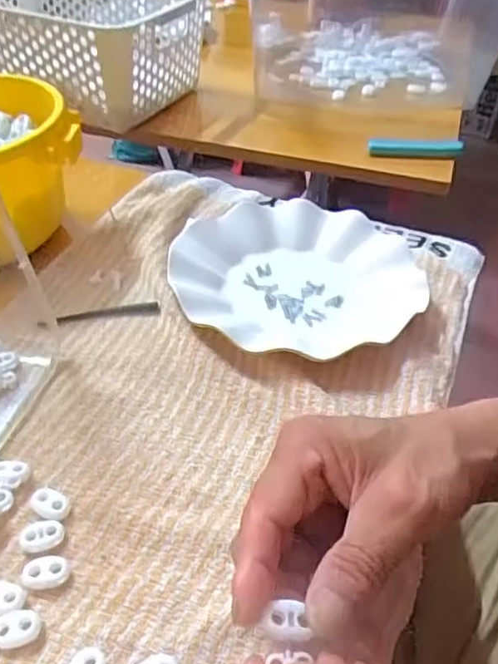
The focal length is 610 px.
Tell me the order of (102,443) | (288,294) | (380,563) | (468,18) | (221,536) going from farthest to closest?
(468,18) > (288,294) > (102,443) > (221,536) > (380,563)

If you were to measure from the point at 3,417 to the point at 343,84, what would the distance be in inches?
24.65

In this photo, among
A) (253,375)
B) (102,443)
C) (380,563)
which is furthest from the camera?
(253,375)

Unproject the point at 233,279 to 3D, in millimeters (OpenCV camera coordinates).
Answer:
(-13, -40, 474)

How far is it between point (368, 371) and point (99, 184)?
37.8 cm

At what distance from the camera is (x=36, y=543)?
300 mm

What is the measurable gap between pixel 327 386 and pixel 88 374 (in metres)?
0.156

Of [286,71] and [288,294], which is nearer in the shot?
[288,294]

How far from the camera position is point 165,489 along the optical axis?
33.4 cm

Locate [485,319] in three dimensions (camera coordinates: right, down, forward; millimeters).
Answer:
(489, -24, 1299)

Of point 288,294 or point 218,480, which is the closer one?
point 218,480

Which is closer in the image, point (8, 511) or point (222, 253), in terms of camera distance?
point (8, 511)

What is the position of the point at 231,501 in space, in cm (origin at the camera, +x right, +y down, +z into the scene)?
(-1.0, 9.3, 33.1)

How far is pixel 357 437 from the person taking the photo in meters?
0.258

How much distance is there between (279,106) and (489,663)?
608 mm

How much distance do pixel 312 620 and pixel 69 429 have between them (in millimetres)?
196

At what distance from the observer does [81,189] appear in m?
0.639

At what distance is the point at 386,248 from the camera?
1.636 feet

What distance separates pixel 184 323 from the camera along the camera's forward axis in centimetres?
42.3

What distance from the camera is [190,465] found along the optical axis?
34.8 centimetres

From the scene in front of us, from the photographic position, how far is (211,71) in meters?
0.941

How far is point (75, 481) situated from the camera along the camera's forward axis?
336 mm

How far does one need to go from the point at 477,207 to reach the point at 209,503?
115.8 centimetres
